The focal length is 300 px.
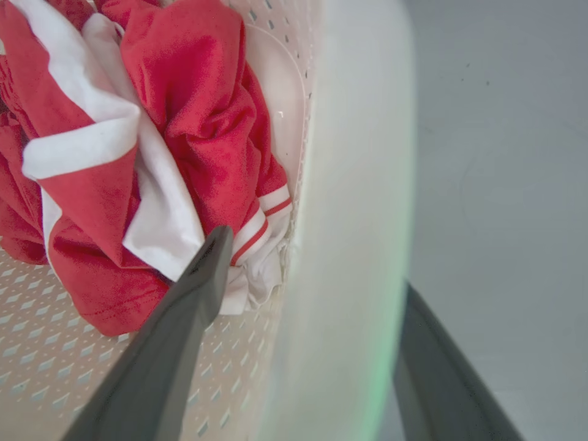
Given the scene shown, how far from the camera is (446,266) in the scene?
0.715ft

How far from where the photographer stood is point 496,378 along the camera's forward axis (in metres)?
0.231

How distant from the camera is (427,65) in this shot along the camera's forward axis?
0.614 ft

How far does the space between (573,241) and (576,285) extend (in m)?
0.033

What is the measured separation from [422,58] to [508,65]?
0.050 m

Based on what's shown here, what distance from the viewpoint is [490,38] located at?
0.585ft

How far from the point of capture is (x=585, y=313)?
21.1 centimetres

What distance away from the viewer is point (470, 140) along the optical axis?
0.638ft

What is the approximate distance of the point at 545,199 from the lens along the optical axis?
0.197m

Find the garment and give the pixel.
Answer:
[98, 153]

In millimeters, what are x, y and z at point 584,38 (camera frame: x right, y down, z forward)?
(169, -106, 170)

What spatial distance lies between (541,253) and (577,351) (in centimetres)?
8.4

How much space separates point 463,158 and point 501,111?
35mm

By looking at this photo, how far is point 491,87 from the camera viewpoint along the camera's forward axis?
0.185 meters

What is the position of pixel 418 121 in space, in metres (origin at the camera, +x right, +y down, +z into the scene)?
(0.080, -0.064, 0.196)
